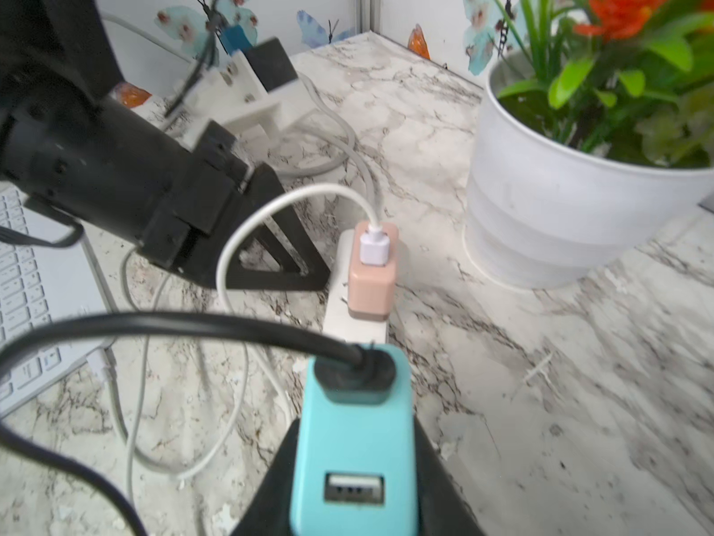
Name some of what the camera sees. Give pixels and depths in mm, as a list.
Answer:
- teal charger (353, 408): 71 mm
- plant pot (541, 209): 165 mm

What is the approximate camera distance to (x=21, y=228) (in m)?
0.271

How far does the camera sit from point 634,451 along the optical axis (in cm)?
17.5

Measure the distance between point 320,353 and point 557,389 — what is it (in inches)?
7.64

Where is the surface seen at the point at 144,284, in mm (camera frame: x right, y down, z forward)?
(-175, 13, 240)

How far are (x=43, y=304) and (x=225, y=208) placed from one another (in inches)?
8.16

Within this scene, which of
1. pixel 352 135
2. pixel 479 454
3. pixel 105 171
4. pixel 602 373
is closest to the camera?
pixel 105 171

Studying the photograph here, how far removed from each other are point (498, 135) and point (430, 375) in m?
0.139

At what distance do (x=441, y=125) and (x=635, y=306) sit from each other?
24.9 centimetres

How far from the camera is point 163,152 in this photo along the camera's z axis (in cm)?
13.2

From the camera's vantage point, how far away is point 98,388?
19.5 centimetres

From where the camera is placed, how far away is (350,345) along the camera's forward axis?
68 mm

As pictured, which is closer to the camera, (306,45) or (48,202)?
(48,202)

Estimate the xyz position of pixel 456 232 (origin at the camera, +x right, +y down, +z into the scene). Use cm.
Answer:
(8.7, -2.9, 26.6)

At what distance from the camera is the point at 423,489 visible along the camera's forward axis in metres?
0.069

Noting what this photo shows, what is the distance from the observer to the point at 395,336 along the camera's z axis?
0.701ft

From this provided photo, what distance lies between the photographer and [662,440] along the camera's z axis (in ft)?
0.583

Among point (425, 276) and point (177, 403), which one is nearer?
point (177, 403)
